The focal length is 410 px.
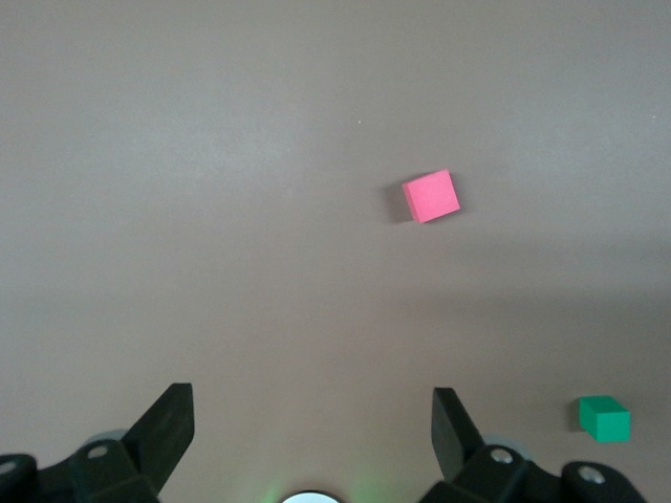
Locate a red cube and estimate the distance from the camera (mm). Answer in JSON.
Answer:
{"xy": [431, 197], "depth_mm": 569}

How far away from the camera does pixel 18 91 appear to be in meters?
0.625

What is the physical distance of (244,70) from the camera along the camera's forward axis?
1.989ft

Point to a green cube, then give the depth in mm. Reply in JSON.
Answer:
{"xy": [605, 417], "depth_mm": 623}

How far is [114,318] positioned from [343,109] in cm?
50.8

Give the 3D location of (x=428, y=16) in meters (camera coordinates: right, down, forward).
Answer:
(0.129, -0.347, 0.583)

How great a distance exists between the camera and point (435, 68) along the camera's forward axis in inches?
23.42

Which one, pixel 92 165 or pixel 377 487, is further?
pixel 377 487

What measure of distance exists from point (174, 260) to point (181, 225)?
59 millimetres

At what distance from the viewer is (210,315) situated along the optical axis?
672mm

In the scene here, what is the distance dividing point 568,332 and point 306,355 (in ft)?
1.405

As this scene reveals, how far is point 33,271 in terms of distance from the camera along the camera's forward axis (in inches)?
26.45

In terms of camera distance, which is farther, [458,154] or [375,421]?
[375,421]

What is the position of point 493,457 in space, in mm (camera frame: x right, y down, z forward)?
(40, 52, 104)

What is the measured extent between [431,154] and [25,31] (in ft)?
2.098

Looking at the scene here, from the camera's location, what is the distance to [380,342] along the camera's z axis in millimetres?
668

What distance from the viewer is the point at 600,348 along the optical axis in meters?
0.655

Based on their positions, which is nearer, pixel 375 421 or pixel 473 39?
pixel 473 39

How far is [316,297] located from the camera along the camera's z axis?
65.9 cm
